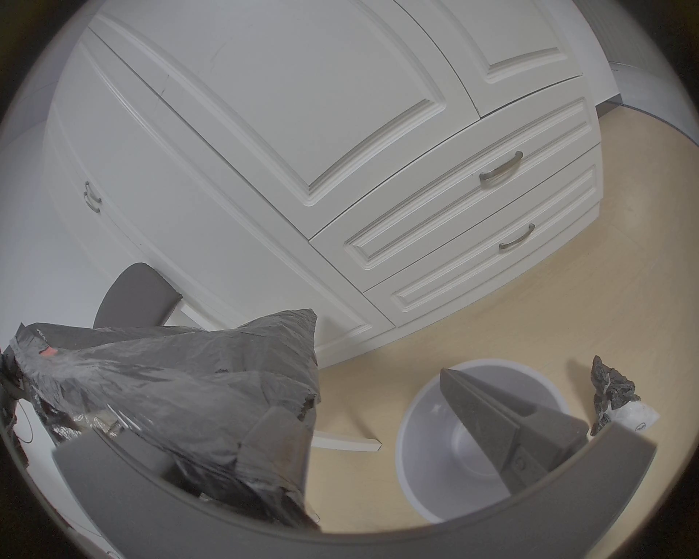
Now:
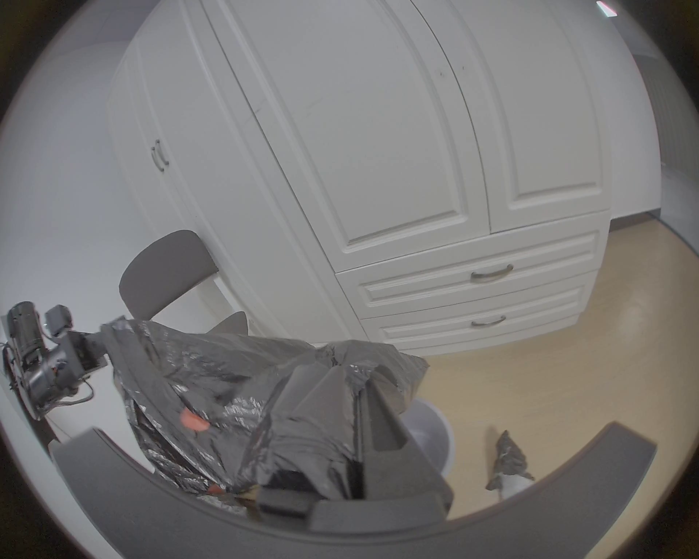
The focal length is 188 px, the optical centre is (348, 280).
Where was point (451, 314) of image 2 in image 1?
[472, 243]
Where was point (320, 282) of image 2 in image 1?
[296, 261]
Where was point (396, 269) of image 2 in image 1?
[383, 202]
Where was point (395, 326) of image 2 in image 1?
[409, 285]
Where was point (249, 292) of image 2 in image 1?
[225, 310]
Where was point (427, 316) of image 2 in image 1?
[445, 256]
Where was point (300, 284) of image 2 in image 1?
[273, 274]
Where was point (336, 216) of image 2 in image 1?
[281, 161]
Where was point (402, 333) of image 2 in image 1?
[421, 291]
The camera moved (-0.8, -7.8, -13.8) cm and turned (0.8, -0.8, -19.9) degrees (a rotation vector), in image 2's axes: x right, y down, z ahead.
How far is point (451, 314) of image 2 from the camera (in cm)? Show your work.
Same point in image 1: (472, 243)
Lens distortion: too large to triangulate
Estimated depth ~ 50.7 cm
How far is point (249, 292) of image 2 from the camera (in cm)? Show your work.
Same point in image 1: (225, 310)
Lens distortion: too large to triangulate
Estimated depth ~ 65.1 cm
